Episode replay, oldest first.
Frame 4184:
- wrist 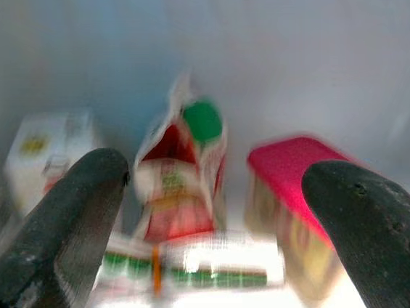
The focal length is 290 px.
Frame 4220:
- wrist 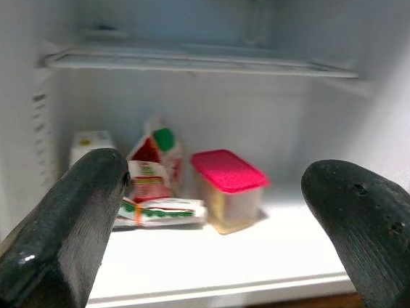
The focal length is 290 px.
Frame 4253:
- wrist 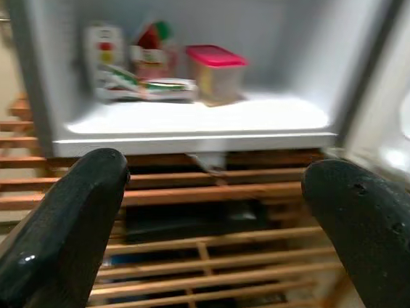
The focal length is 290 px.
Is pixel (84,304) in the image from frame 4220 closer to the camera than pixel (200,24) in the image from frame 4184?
Yes.
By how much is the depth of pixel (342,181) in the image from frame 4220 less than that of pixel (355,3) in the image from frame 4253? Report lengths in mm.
274
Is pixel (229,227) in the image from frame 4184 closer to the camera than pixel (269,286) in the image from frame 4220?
Yes.
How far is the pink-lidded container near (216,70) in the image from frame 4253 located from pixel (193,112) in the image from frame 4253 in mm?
66
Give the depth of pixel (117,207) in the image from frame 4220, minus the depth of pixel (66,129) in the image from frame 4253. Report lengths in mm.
-246
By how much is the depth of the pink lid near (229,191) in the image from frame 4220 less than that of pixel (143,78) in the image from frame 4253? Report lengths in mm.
95
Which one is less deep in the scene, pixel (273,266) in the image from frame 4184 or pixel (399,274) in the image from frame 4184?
pixel (399,274) in the image from frame 4184
